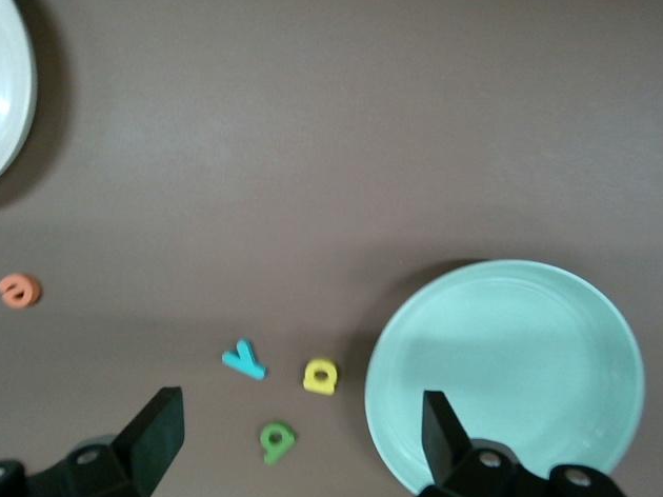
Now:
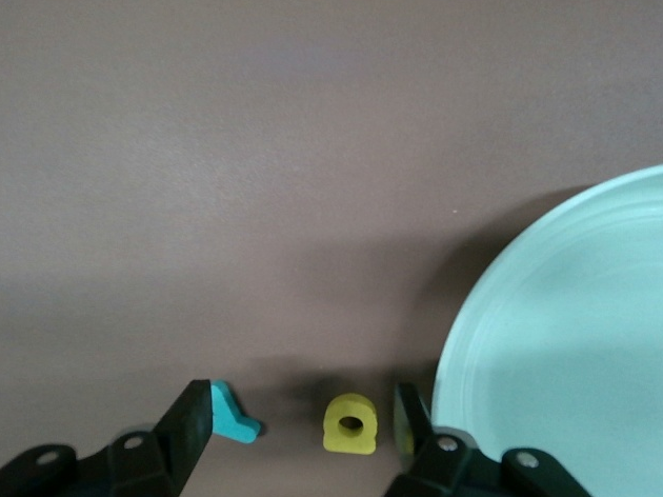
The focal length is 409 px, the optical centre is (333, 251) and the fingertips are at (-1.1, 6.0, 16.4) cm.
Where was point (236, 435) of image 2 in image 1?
[252, 373]
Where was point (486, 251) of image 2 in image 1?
[416, 284]
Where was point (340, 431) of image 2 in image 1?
[314, 379]
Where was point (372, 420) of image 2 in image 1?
[334, 375]
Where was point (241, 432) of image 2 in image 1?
[255, 371]
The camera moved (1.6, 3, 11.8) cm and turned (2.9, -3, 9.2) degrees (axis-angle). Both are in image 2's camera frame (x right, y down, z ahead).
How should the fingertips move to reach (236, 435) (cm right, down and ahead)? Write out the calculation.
In image 1: (252, 373)
Lens distortion: small
Without the rotation = (252, 373) rotated by (-2.9, 3, -9.2) degrees = (295, 405)
Shift in x = 295 - 236 = 59 px
Pixels from centre = 295 - 333 = -38 px
Depth = (focal length * move right - pixels from centre * move ahead) / shift = (409 * 1.6 - (-38) * 11.8) / 59 = (654.4 - (-448.4)) / 59 = 1102.8 / 59 = 18.7 cm
Right of the camera = (x - centre x) * depth / focal length = (236 - 333) * 18.7 / 409 = -4.4 cm
Down from the camera = (y - centre y) * depth / focal length = (435 - 251) * 18.7 / 409 = 8.4 cm
Offset = (right, down, depth) - fingertips = (-4.4, 8.4, 18.7) - (-1.1, 6.0, 16.4) = (-3.3, 2.4, 2.3) cm
Would closing now pinch that exact spot? no
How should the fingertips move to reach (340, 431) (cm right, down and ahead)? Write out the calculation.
In image 1: (314, 379)
Lens distortion: small
Without the rotation = (314, 379) rotated by (-2.9, 3, -9.2) degrees = (358, 402)
Shift in y = 402 - 431 = -29 px
Pixels from centre = 402 - 251 = 151 px
Depth = (focal length * move down - pixels from centre * move ahead) / shift = (409 * 3 - 151 * 11.8) / (-29) = (1227 - 1781.8) / (-29) = -554.8 / (-29) = 19.1 cm
Right of the camera = (x - centre x) * depth / focal length = (340 - 333) * 19.1 / 409 = 0.3 cm
Down from the camera = (y - centre y) * depth / focal length = (431 - 251) * 19.1 / 409 = 8.4 cm
Offset = (right, down, depth) - fingertips = (0.3, 8.4, 19.1) - (-1.1, 6.0, 16.4) = (1.4, 2.4, 2.7) cm
Would closing now pinch that exact spot? no
